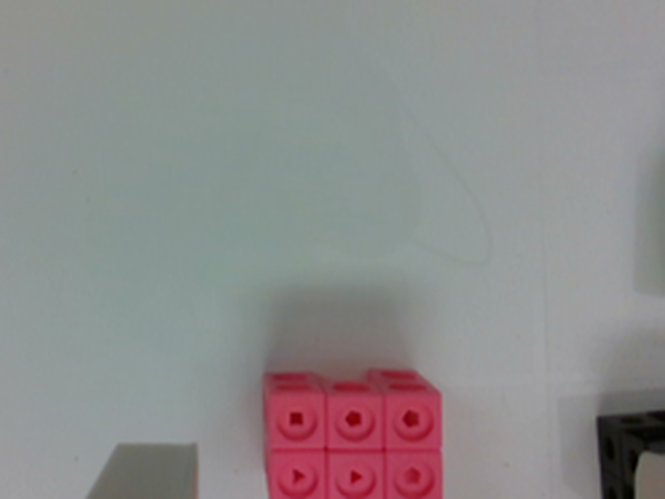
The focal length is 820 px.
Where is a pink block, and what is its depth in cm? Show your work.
Location: (414, 473)
Edge pixels: (387, 478), (441, 478)
Span in pixels = 441 - 387 = 54 px
True span ~ 1.8 cm
Depth = focal length * true span / span in pixels = 820 * 1.8 / 54 = 27.3 cm
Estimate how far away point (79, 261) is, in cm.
31.5
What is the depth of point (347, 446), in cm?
28.3
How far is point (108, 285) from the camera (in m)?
0.315
